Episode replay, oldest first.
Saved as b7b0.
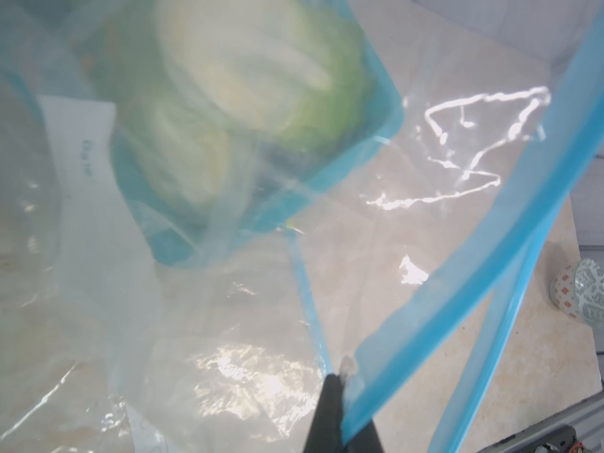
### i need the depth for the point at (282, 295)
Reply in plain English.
Seen from the camera, the point at (282, 295) lies at a depth of 27.9 centimeters.

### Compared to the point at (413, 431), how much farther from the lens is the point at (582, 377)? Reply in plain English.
The offset in depth of the point at (582, 377) relative to the point at (413, 431) is 10.2 centimeters.

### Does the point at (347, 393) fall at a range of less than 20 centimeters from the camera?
Yes.

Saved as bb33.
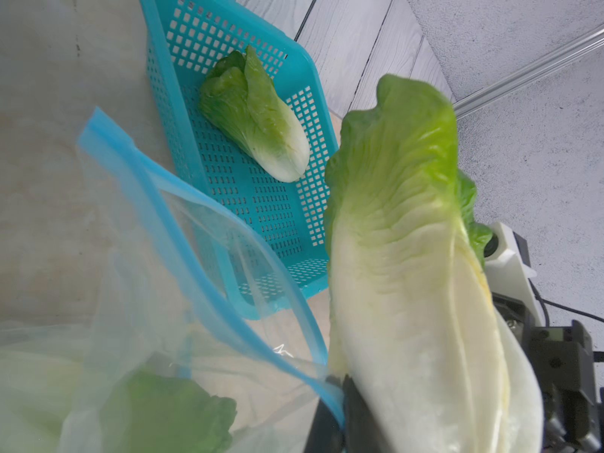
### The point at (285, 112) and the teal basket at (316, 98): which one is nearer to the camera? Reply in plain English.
Out of the point at (285, 112) and the teal basket at (316, 98), closest to the camera is the point at (285, 112).

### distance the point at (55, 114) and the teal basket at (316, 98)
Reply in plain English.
A string stretched from the point at (55, 114) to the teal basket at (316, 98) would measure 30.8 centimeters.

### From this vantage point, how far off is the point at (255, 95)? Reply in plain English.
The camera sees the point at (255, 95) at a depth of 31.8 centimeters.

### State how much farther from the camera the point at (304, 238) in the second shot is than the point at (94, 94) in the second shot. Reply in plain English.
The offset in depth of the point at (304, 238) in the second shot relative to the point at (94, 94) in the second shot is 14.9 centimeters.

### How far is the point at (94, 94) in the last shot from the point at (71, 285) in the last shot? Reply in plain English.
The direct distance between the point at (94, 94) in the last shot and the point at (71, 285) in the last shot works out to 18.4 centimeters.

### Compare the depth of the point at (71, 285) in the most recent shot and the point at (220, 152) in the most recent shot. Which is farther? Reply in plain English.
Between the point at (71, 285) in the most recent shot and the point at (220, 152) in the most recent shot, the object deeper in the scene is the point at (220, 152) in the most recent shot.

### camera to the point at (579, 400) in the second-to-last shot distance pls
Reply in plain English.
The distance from the camera to the point at (579, 400) in the second-to-last shot is 39.7 centimeters.

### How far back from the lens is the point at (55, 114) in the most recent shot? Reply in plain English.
The camera's distance to the point at (55, 114) in the most recent shot comes out to 27.6 centimeters.

